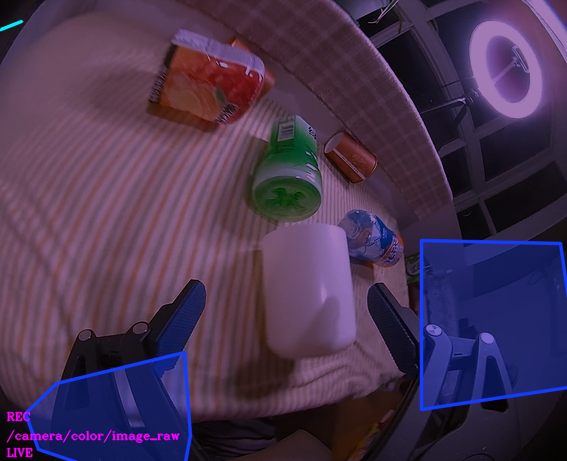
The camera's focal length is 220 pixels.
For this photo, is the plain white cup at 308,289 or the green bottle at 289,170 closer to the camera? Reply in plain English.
the plain white cup
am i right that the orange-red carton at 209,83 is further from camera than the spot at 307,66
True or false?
False.
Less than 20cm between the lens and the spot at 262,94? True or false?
False.
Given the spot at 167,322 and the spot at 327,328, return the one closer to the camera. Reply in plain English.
The spot at 167,322, it seems.
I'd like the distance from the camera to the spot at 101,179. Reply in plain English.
Somewhere near 11.5cm.
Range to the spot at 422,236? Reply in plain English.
The camera is 67.3cm from the spot at 422,236.
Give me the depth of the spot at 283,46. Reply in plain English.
Approximately 23.7cm.
